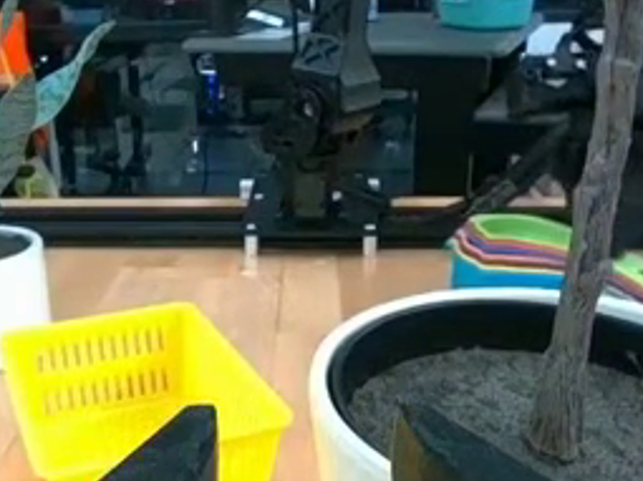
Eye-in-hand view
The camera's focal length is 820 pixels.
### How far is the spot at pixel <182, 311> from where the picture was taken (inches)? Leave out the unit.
19

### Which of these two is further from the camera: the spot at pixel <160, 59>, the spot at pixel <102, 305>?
spot at pixel <160, 59>

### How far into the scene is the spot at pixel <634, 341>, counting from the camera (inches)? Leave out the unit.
10

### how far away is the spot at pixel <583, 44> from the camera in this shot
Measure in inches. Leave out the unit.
22

